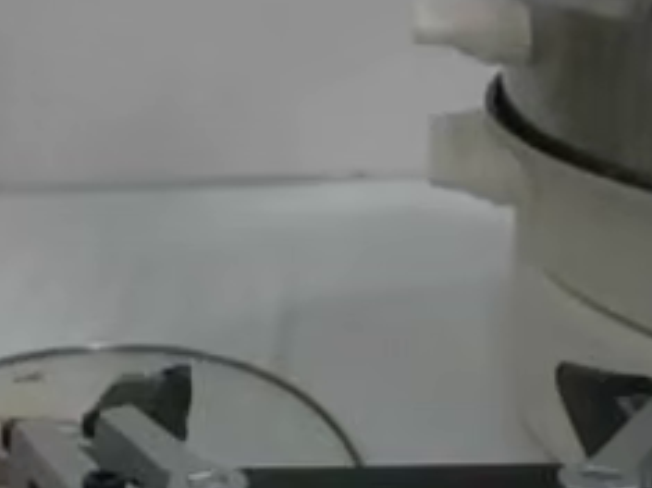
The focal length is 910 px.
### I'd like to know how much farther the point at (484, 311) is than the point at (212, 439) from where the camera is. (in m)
Around 0.10 m

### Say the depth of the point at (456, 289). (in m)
Around 0.56 m

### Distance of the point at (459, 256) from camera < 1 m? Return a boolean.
True

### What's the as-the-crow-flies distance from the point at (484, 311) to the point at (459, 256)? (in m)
Around 0.07 m

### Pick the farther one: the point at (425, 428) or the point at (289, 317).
The point at (289, 317)

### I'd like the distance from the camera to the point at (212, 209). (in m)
Around 0.69 m

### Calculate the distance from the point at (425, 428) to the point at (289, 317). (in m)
Around 0.13 m

